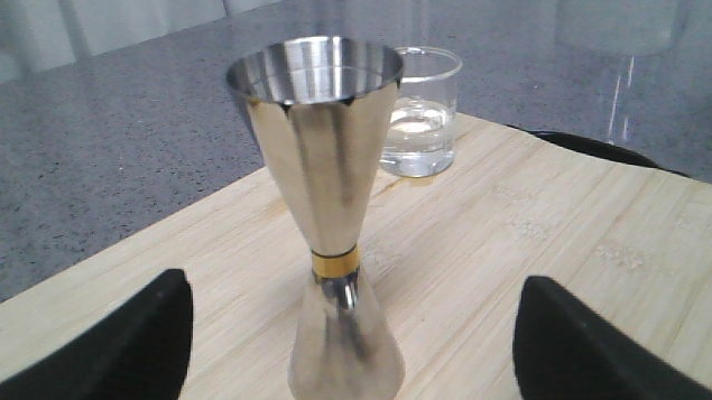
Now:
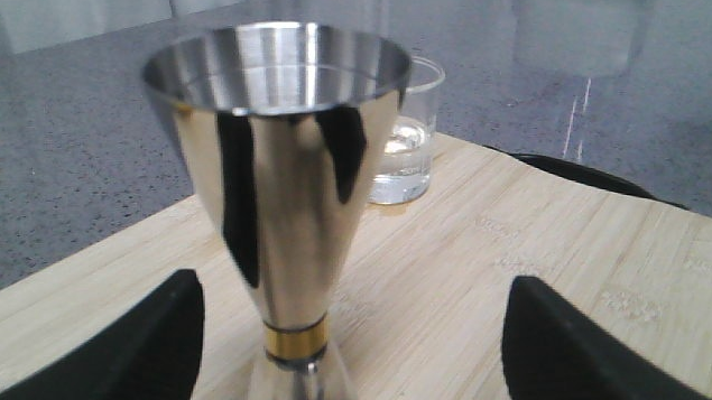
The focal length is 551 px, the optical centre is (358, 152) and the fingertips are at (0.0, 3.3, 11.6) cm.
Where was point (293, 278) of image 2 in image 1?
[329, 219]
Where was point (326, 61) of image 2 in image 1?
[347, 63]
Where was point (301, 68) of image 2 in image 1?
[330, 69]
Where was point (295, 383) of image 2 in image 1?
[335, 296]
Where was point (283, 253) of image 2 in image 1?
[321, 201]
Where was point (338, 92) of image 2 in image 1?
[356, 85]
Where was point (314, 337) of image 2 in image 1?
[347, 263]
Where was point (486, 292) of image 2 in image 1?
[496, 246]
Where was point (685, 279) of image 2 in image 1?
[674, 234]
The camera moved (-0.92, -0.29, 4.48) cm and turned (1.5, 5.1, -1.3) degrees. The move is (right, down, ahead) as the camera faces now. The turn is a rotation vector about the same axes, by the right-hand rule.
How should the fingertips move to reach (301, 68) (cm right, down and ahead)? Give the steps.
In image 1: (330, 69)
Lens distortion: small, but there's too little parallax to triangulate reliably
Depth by eye ≈ 11.4 cm
Right of the camera = (x - centre x) * depth / focal length = (301 - 358) * 11.4 / 551 = -1.2 cm
Down from the camera = (y - centre y) * depth / focal length = (68 - 152) * 11.4 / 551 = -1.7 cm
Offset = (right, down, depth) - fingertips = (-1.2, -1.7, 11.4) - (0.0, 3.3, 11.6) = (-1.2, -5.0, -0.2) cm
Would the fingertips close on that exact spot? no
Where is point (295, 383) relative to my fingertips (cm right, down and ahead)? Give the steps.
In image 1: (335, 296)
Lens distortion: small
With the camera's turn undone = (335, 296) rotated by (-1.5, -5.1, 1.3) degrees = (282, 312)
Parallax in y = 312 - 383 = -71 px
Pixels from centre = 312 - 152 = 160 px
Depth = (focal length * move down - pixels from centre * move ahead) / parallax = (551 * (-0.29) - 160 * 4.48) / (-71) = (-159.79 - 716.8) / (-71) = -876.59 / (-71) = 12.3 cm
Right of the camera = (x - centre x) * depth / focal length = (295 - 358) * 12.3 / 551 = -1.4 cm
Down from the camera = (y - centre y) * depth / focal length = (383 - 152) * 12.3 / 551 = 5.2 cm
Offset = (right, down, depth) - fingertips = (-1.4, 5.2, 12.3) - (0.0, 3.3, 11.6) = (-1.4, 1.9, 0.7) cm
Would the fingertips close on that exact spot? no
